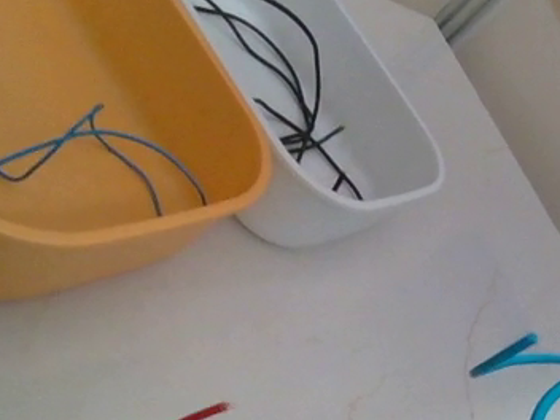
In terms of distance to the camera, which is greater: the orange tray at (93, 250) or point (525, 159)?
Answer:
My answer is point (525, 159).
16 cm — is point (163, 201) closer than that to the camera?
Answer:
no
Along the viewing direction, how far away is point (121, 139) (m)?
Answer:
I'd estimate 0.349 m.
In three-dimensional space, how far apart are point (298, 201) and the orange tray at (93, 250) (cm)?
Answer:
Close to 12.8 cm.
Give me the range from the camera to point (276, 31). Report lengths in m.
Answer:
The camera is 0.502 m from point (276, 31).
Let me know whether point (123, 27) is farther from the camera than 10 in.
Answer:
yes
